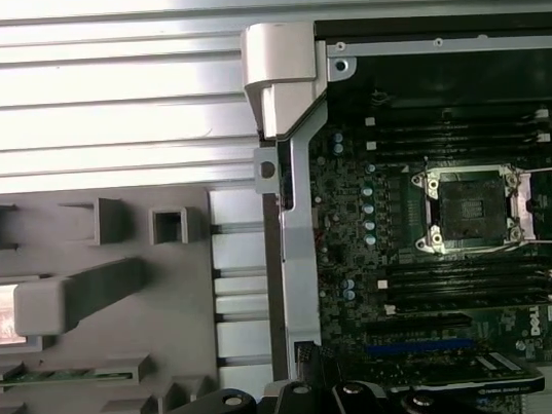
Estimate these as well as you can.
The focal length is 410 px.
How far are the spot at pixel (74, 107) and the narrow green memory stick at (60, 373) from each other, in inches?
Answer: 9.2 inches
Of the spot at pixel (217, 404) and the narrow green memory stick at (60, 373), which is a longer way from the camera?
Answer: the narrow green memory stick at (60, 373)
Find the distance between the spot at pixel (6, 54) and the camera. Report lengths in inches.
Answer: 14.9 inches
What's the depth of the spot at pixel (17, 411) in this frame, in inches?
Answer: 14.1 inches
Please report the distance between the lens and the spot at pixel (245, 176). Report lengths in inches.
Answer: 14.6 inches
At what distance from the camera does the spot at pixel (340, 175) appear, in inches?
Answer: 13.7 inches
